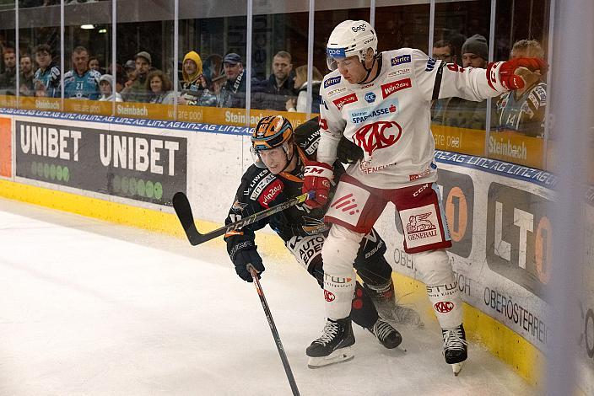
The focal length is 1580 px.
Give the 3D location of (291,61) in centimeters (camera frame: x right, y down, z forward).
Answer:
(-4, -92, 1061)

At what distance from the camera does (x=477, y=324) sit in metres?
6.71

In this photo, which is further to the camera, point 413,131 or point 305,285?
point 305,285

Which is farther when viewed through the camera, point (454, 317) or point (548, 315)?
point (454, 317)

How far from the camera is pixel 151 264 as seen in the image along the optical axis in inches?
388

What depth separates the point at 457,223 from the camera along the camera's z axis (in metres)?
7.15

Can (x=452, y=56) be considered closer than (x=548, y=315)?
No

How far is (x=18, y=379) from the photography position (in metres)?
5.55

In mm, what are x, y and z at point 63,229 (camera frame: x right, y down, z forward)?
(-1817, 246, 12271)

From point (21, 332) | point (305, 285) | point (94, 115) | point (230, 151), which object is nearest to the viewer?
point (21, 332)

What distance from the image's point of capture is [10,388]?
5.34m

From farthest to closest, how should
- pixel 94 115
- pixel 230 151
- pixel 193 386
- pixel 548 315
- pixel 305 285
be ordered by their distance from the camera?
pixel 94 115
pixel 230 151
pixel 305 285
pixel 193 386
pixel 548 315

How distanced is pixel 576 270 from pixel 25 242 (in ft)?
32.3

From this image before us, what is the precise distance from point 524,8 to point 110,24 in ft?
25.6

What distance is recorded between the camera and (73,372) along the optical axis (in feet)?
18.9

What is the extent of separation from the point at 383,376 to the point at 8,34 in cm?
1163

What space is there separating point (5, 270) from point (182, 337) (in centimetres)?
289

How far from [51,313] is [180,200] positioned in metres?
2.07

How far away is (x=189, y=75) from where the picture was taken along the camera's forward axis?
12271mm

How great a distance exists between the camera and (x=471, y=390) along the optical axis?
212 inches

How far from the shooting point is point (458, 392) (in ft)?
17.6

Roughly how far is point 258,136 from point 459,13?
219 cm

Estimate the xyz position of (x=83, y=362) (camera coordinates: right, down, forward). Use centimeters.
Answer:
(-82, 63, 602)
